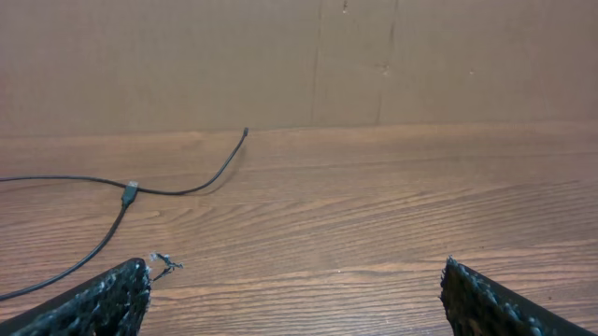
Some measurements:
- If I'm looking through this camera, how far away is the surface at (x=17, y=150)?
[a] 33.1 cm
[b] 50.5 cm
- b
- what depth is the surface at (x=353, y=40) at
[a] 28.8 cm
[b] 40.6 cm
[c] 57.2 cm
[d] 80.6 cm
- c
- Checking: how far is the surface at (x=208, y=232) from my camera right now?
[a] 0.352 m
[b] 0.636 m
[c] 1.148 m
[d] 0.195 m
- a
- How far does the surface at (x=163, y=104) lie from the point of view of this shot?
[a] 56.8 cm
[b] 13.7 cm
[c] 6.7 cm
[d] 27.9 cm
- a
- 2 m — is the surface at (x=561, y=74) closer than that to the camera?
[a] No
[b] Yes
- b
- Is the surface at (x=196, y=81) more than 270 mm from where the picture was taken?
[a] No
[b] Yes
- b
